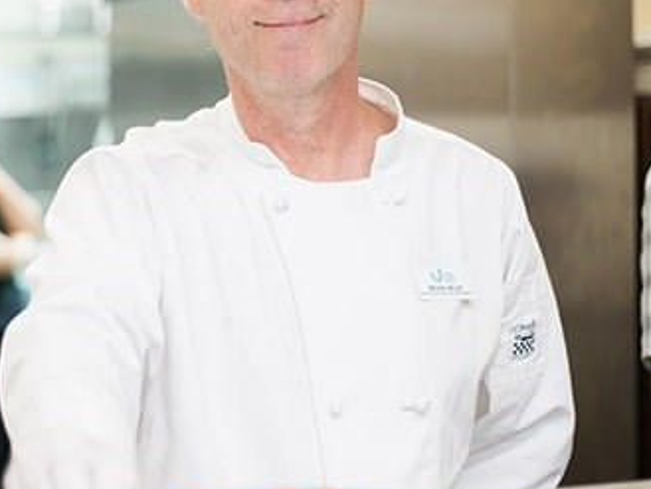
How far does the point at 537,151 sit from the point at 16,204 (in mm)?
2416

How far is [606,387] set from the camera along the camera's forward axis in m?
3.74

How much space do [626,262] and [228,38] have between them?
1.82 m

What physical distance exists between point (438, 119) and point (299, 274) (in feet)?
5.08

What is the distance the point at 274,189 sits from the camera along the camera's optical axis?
216 cm

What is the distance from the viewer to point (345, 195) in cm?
219

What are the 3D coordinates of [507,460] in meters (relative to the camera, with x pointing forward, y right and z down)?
(2.25, 0.23, 0.27)

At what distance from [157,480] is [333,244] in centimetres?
35

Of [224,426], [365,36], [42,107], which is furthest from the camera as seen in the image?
[42,107]

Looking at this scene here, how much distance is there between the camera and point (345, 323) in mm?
2125

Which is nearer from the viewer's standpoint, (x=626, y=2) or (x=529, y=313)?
(x=529, y=313)

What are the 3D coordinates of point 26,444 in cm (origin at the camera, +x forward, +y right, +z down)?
(144, -24, 16)

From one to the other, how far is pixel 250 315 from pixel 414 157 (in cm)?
31

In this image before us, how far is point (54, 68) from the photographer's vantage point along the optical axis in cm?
998

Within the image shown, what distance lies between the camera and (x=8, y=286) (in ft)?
17.3

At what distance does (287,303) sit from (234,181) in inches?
6.6

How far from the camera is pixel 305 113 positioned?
7.09 feet

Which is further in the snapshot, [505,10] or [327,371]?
[505,10]

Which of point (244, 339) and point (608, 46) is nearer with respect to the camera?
point (244, 339)

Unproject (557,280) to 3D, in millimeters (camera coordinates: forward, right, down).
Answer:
(3721, 481, 74)

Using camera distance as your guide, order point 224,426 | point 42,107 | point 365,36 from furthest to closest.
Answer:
point 42,107 > point 365,36 > point 224,426

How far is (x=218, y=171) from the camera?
7.14ft

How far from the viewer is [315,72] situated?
210 centimetres
